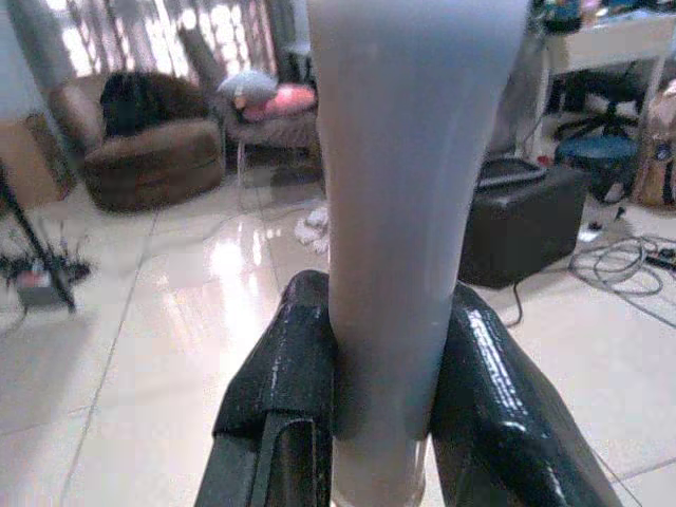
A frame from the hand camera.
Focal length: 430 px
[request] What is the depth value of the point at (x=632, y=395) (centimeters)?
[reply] Roughly 94.5 cm from the viewpoint.
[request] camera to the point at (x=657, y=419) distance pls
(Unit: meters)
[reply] The point at (x=657, y=419) sits about 0.897 m away.
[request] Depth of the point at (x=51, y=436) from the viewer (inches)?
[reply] Roughly 39.3 in.
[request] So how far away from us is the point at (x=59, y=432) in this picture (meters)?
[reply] 1.004 m from the camera.
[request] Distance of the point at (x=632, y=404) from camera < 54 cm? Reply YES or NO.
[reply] NO
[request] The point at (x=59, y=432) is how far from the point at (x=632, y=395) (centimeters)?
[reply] Roughly 129.3 cm.
